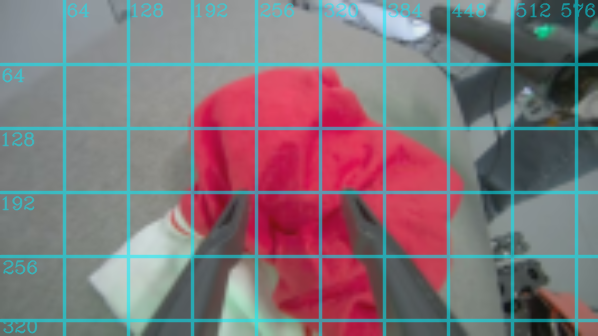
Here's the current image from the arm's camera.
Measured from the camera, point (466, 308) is 162 millimetres away.
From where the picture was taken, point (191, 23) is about 276 millimetres away.
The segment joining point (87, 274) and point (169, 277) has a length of 48 millimetres.
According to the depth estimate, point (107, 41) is 241 millimetres from the camera.
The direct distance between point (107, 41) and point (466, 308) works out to 415 millimetres.
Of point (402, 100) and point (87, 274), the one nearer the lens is point (87, 274).
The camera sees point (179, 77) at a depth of 218 millimetres.
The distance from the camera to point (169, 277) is 123 millimetres.
